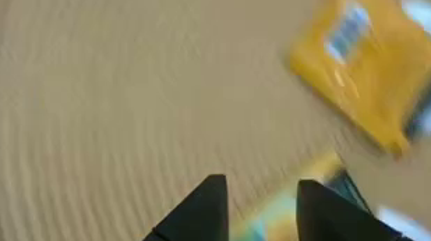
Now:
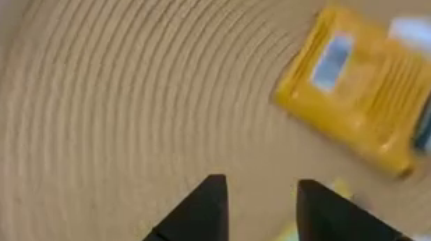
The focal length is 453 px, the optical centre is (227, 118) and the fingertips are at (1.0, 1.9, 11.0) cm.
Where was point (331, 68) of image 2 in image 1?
[342, 38]
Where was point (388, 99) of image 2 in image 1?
[390, 79]
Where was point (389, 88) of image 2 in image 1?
[393, 68]
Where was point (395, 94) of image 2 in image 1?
[397, 74]
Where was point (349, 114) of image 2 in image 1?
[353, 87]
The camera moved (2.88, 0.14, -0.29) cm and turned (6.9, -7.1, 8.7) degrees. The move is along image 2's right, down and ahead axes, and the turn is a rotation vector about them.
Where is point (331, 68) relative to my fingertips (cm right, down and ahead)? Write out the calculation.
In image 1: (342, 38)
Lens distortion: small
With the camera's turn undone = (342, 38) rotated by (-6.9, 7.1, -8.7) degrees = (392, 70)
Shift in x = 392 - 331 = 61 px
Pixels from centre = 392 - 227 = 165 px
Depth = (focal length * move right - pixels from centre * move ahead) / shift = (453 * 2.88 - 165 * (-0.29)) / 61 = (1304.64 - (-47.85)) / 61 = 1352.49 / 61 = 22.2 cm
Right of the camera = (x - centre x) * depth / focal length = (331 - 227) * 22.2 / 453 = 5.1 cm
Down from the camera = (y - centre y) * depth / focal length = (68 - 118) * 22.2 / 453 = -2.5 cm
From the fingertips = (right, down, depth) - fingertips = (5.1, -2.5, 22.2) - (1.0, 1.9, 11.0) = (4.1, -4.4, 11.2) cm
Between the fingers? no
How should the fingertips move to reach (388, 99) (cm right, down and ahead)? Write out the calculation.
In image 1: (390, 79)
Lens distortion: small
With the camera's turn undone = (390, 79) rotated by (-6.9, 7.1, -8.7) degrees = (451, 103)
Shift in x = 451 - 388 = 63 px
Pixels from centre = 451 - 227 = 224 px
Depth = (focal length * move right - pixels from centre * move ahead) / shift = (453 * 2.88 - 224 * (-0.29)) / 63 = (1304.64 - (-64.96)) / 63 = 1369.6 / 63 = 21.7 cm
Right of the camera = (x - centre x) * depth / focal length = (388 - 227) * 21.7 / 453 = 7.7 cm
Down from the camera = (y - centre y) * depth / focal length = (99 - 118) * 21.7 / 453 = -0.9 cm
From the fingertips = (right, down, depth) - fingertips = (7.7, -0.9, 21.7) - (1.0, 1.9, 11.0) = (6.7, -2.8, 10.7) cm
Between the fingers? no
